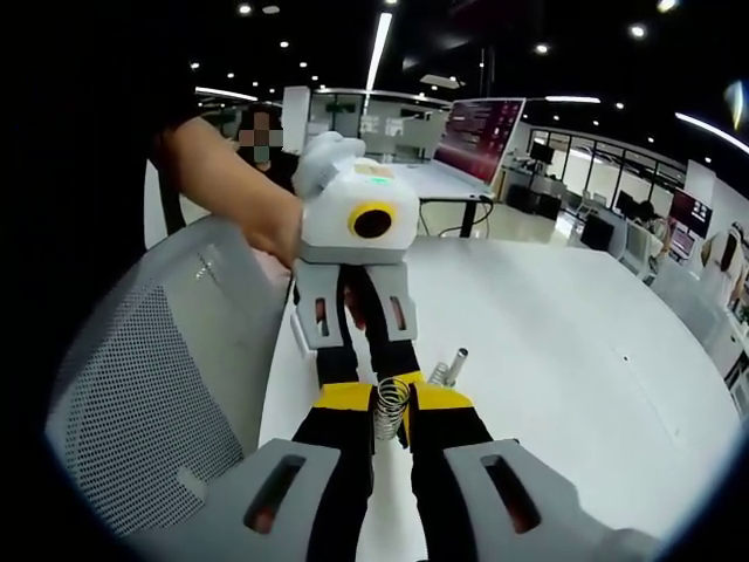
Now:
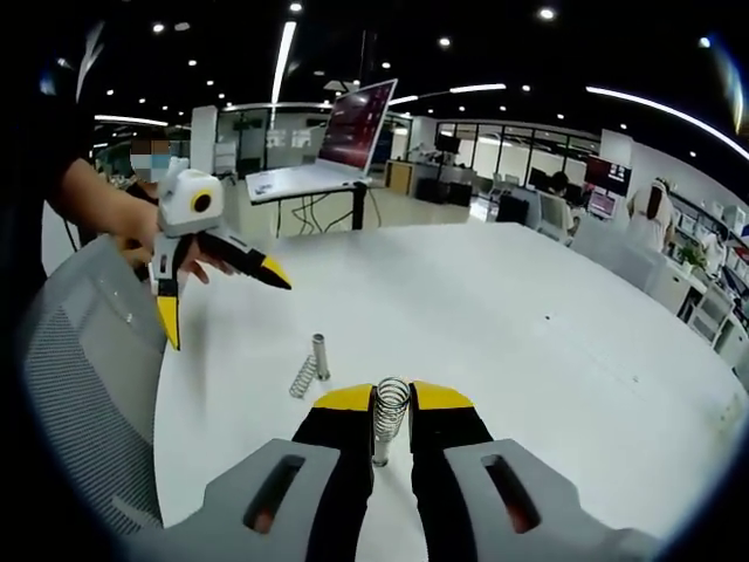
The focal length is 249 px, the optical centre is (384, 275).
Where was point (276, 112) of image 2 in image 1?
[370, 99]
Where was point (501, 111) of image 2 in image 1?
[594, 126]
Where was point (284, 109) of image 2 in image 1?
[379, 97]
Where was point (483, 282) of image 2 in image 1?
[578, 313]
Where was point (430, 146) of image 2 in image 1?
[523, 153]
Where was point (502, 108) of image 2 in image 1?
[595, 122]
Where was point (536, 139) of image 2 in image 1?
[626, 160]
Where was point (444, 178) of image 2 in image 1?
[535, 188]
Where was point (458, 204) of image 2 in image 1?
[545, 216]
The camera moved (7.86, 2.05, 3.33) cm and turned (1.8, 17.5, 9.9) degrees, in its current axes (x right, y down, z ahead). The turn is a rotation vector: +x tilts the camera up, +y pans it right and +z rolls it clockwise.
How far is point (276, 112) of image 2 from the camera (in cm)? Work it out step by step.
In image 1: (370, 99)
Lens distortion: too large to triangulate
Depth by eye ≈ 443.9 cm
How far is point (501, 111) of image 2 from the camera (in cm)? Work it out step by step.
In image 1: (594, 126)
Lens distortion: too large to triangulate
Depth by eye ≈ 457.1 cm
